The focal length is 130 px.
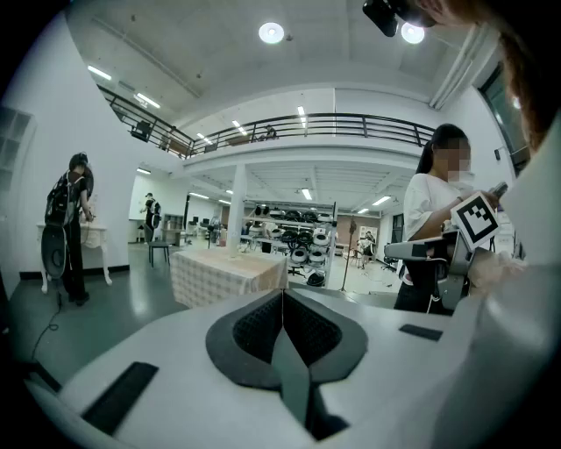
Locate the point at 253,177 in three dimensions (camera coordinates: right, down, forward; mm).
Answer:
(-911, -1541, 4189)

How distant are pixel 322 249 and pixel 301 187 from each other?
9.872 ft

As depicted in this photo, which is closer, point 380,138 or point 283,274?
point 283,274

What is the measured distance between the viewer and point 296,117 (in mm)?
2695

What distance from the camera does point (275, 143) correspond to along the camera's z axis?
2.53m

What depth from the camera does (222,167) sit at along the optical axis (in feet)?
10.16

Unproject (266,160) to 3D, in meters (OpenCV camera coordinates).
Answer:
(-0.309, -1.357, 2.668)

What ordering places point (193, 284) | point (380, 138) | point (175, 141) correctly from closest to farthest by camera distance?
point (193, 284) < point (380, 138) < point (175, 141)

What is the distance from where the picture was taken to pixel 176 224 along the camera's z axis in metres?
4.66

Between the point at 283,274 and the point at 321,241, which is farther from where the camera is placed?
the point at 321,241

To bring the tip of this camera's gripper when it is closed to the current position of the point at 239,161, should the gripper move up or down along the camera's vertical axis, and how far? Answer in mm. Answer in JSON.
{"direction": "up", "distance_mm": 1533}

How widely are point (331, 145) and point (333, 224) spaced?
1.52 m

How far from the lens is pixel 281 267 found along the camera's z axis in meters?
1.19

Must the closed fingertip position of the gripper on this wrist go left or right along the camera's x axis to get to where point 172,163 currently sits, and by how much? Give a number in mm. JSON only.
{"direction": "left", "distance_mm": 3494}

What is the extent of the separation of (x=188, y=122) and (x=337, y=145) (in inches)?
240.17

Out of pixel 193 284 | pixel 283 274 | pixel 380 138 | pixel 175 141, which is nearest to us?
pixel 193 284

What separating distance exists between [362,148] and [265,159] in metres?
1.98

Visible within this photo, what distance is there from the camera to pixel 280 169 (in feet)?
11.66

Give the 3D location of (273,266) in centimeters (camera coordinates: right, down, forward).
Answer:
(-5.6, 32.0, 97.7)

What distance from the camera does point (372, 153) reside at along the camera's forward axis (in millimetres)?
2016

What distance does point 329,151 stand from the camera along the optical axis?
2.28 meters

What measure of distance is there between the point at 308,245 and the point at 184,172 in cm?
441.1

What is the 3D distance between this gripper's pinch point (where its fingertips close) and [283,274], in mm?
1260

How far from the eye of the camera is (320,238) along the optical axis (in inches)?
98.85

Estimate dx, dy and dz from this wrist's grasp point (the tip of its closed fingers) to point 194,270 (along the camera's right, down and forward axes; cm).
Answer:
(-60.7, 26.6, 67.8)

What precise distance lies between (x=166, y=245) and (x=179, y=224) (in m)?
3.35
